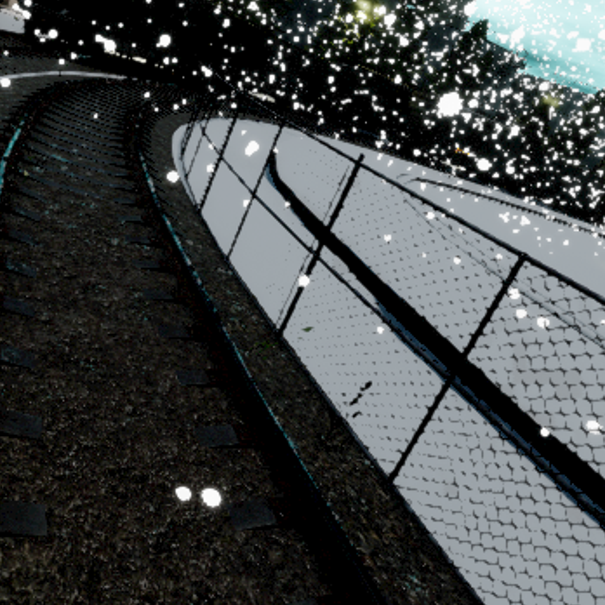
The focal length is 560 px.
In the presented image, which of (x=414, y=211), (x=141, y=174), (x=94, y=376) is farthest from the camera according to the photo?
(x=414, y=211)

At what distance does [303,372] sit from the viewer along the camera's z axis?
5736 millimetres

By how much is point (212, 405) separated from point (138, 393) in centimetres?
60

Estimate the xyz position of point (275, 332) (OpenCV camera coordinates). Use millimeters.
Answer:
(-330, 303, 6194)

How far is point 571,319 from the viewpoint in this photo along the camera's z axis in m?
12.7

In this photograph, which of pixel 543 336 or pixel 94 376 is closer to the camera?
pixel 94 376

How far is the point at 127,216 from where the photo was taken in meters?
7.17

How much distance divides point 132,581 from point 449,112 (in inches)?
153

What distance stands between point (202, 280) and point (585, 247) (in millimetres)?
32758

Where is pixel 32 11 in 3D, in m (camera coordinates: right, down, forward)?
(-10.24, -11.07, 18.74)

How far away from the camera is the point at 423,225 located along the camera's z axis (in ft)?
54.5

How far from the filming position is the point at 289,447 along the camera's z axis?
13.1 ft

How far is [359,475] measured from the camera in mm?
4597

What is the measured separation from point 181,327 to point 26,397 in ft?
5.93

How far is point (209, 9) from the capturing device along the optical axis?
26776 mm

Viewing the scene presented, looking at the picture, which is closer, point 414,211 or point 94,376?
point 94,376

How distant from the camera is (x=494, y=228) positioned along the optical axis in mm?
25551

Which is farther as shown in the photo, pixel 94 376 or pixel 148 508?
pixel 94 376

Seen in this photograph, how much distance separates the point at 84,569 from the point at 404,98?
167 feet

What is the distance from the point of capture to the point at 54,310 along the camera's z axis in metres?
4.53

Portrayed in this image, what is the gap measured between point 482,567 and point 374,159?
2908 cm

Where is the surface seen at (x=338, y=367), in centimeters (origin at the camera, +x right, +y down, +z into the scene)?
(34, 67, 630)

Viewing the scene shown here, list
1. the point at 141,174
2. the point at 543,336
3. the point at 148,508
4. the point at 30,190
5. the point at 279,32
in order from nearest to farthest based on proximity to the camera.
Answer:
the point at 148,508, the point at 30,190, the point at 141,174, the point at 543,336, the point at 279,32
